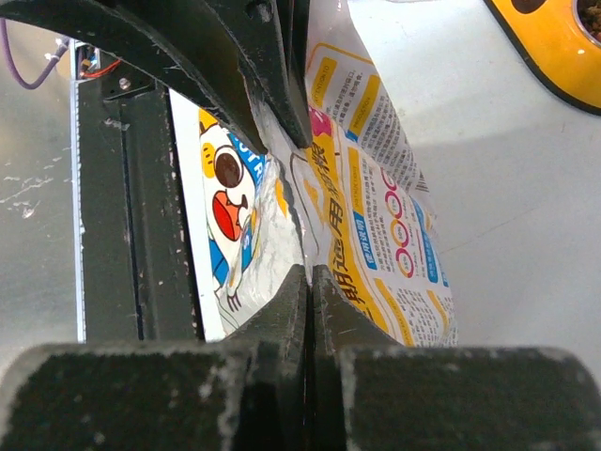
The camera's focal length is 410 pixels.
Which is nearest the camera out of pixel <204, 272> and pixel <192, 376>? Answer: Pixel <192, 376> sits closer.
Along the viewing direction, how far away is pixel <331, 305>? No need to be exact. Answer: About 10 cm.
Check: pixel <387, 71> nearer than 20 cm to camera? Answer: No
